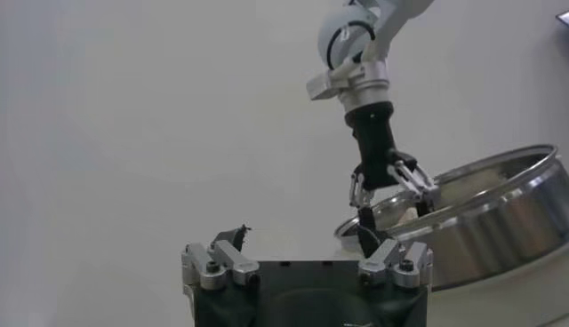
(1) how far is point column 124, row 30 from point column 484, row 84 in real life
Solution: I get 90.5 centimeters.
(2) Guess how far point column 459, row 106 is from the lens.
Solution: 74.3 centimeters, roughly.
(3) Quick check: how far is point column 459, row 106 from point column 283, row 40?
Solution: 47.8 centimeters
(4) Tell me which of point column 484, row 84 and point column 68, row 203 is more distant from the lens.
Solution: Point column 484, row 84 is the farther one.
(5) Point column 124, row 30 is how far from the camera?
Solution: Roughly 67.8 centimeters.
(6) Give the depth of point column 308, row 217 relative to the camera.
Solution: Roughly 68.3 centimeters from the viewpoint.
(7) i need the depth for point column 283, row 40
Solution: It's roughly 71.9 centimeters from the lens.
